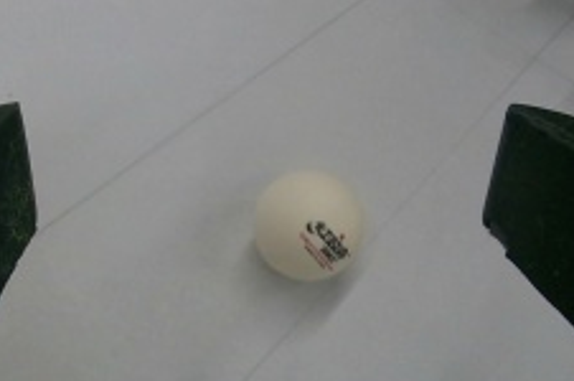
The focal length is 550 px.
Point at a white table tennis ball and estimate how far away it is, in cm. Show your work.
Pixel: (311, 217)
Opposite edges: (309, 173), (309, 280)
Size in the image = 280 - 173 = 107 px
Actual size ~ 3.7 cm
Distance from the camera = focal length * actual size / size in the image = 550 * 3.7 / 107 = 19.0 cm
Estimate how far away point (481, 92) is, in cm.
28.4
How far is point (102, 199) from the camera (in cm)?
21.9
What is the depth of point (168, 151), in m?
0.237
